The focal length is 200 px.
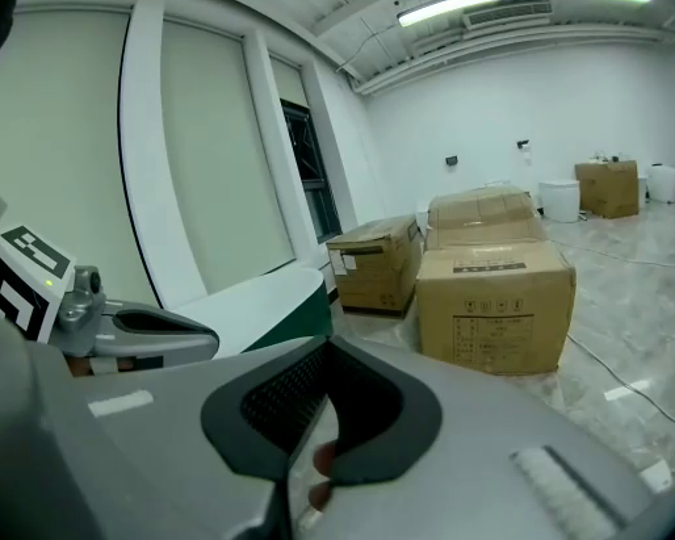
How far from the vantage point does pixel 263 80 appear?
1.028 m

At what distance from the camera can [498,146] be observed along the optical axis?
1914 mm

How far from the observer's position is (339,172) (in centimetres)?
190.2

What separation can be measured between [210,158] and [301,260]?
952 millimetres

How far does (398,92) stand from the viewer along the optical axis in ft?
7.136

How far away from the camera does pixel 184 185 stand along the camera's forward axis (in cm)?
84.3

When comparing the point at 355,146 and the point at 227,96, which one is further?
the point at 355,146

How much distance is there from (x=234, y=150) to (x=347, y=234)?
0.988 meters

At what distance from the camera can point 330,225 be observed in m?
2.185

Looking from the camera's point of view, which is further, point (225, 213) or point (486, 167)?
point (486, 167)

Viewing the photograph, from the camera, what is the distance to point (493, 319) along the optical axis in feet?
1.883

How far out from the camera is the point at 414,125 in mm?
2310

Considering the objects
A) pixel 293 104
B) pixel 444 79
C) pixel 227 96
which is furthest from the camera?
pixel 444 79

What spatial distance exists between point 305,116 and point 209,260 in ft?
5.925

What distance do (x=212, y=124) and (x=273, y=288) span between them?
111.3cm

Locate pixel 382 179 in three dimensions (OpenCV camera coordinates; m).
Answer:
(0.679, -1.319, 2.673)

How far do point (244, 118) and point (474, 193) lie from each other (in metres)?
1.601

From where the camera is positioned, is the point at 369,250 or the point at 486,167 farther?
the point at 486,167

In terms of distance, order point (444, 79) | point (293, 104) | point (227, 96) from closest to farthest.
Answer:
point (227, 96), point (293, 104), point (444, 79)

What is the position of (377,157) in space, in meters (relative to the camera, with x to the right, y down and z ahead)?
(0.612, -1.662, 2.609)

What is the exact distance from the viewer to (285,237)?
1.460 m

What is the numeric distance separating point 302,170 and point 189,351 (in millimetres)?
2059

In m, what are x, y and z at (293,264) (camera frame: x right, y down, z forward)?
(-0.326, -0.036, 1.448)
